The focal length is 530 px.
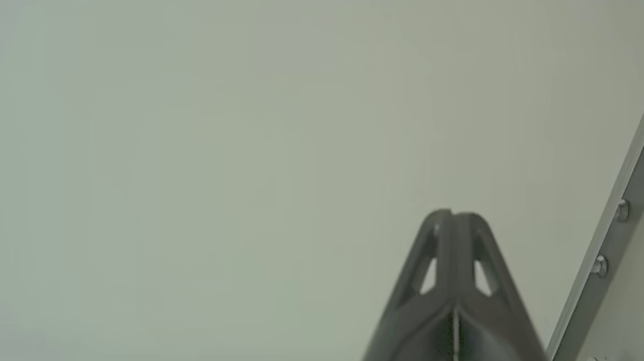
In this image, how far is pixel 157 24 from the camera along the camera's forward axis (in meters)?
0.626

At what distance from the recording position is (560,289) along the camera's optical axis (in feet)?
2.588

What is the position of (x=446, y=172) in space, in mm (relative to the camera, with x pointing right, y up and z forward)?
(170, 11, 700)

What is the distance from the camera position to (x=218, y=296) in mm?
810

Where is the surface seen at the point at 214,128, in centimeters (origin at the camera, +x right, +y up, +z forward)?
(-12.7, 6.3, 68.3)

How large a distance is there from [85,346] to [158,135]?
0.377 metres

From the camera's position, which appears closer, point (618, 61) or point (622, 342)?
point (618, 61)

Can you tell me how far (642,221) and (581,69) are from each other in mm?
289

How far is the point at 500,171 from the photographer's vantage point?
69.4cm

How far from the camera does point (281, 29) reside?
2.048 feet

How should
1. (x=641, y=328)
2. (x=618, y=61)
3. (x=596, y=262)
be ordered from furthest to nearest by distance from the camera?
(x=596, y=262) > (x=641, y=328) > (x=618, y=61)

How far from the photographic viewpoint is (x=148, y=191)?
0.726 metres

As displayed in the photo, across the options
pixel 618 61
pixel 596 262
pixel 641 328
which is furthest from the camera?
pixel 596 262

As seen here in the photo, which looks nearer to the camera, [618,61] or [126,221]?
[618,61]

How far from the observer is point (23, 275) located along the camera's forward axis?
79.3 centimetres

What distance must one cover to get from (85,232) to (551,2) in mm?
660

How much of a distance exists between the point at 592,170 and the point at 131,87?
1.977 ft

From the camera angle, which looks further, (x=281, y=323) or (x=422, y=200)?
(x=281, y=323)

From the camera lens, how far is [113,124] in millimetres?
683

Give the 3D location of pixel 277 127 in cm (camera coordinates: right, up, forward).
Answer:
(-5.2, 6.6, 68.1)

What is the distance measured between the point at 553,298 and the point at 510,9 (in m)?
0.476

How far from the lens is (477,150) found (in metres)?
0.682

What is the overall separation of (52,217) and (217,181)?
0.213m
